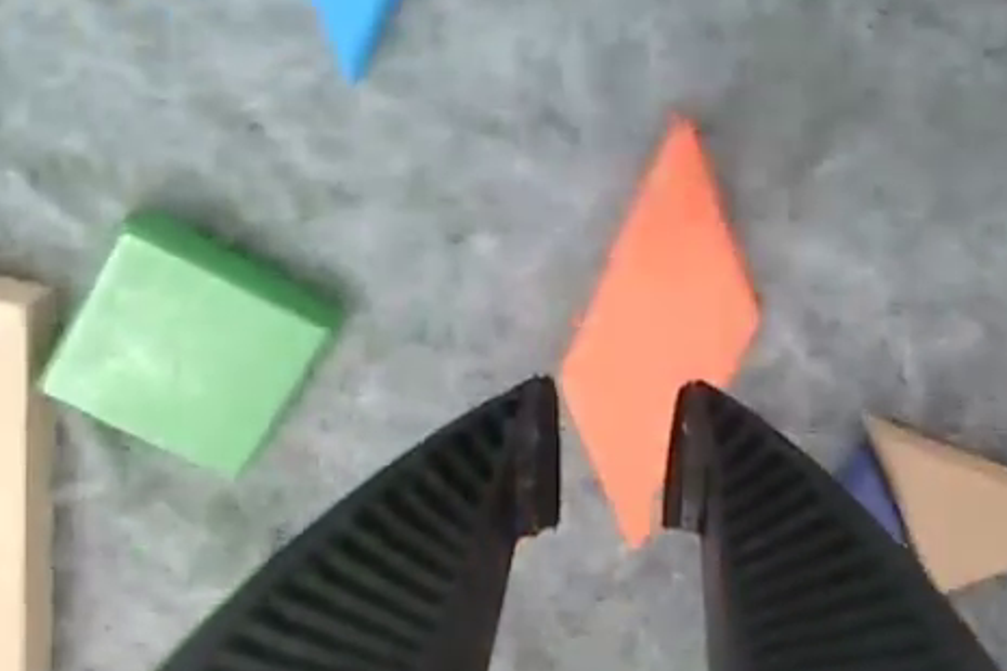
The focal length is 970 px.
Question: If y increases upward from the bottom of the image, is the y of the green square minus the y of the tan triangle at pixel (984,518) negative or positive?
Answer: positive

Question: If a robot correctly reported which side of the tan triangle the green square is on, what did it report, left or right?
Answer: left

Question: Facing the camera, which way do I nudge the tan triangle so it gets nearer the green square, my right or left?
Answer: right

